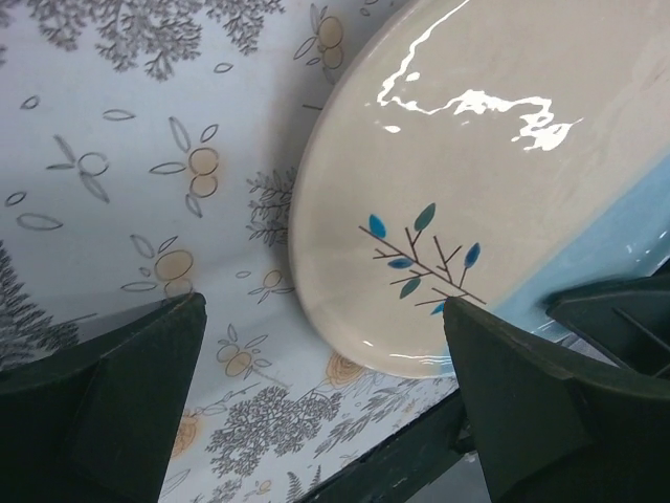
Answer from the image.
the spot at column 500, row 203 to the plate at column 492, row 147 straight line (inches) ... 1.1
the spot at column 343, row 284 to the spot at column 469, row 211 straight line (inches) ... 2.5
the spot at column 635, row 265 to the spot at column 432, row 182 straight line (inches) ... 6.0
